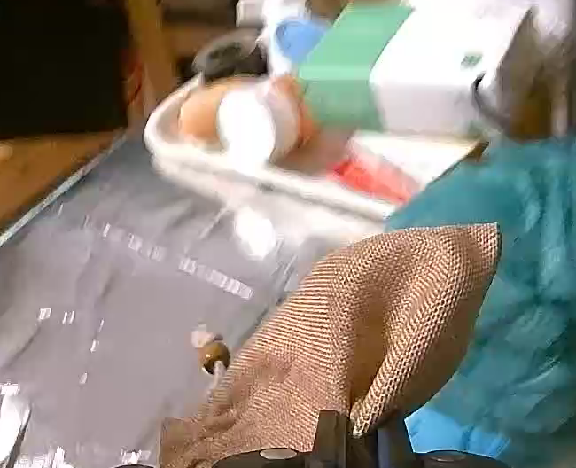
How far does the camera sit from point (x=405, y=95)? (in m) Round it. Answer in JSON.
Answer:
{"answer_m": 0.37}
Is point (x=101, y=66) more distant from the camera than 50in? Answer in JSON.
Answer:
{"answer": false}
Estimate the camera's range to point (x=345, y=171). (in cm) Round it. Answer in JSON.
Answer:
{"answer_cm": 43}
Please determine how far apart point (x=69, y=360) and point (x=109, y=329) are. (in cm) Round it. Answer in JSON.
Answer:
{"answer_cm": 3}
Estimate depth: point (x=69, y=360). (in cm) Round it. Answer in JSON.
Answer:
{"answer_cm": 37}
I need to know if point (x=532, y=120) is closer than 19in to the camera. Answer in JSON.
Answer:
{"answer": true}
